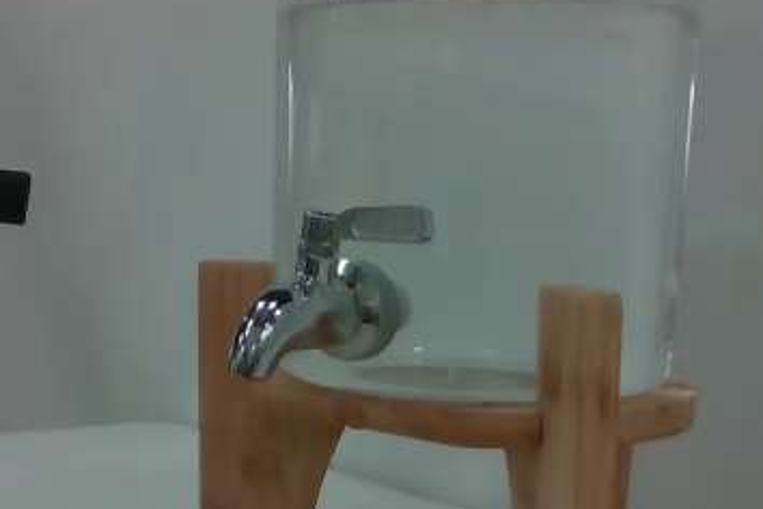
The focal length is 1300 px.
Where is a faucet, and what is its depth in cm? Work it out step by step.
Location: (326, 298)
Edges: (296, 270), (397, 331)
Size in pixels = sqrt((397 - 296)^2 + (331 - 270)^2) = 118 px
Real size: about 4.0 cm
Depth = focal length * real size / size in pixels = 1300 * 4.0 / 118 = 44.1 cm
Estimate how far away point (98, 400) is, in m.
0.941
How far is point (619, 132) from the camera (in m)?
0.427
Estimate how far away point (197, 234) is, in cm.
84.6
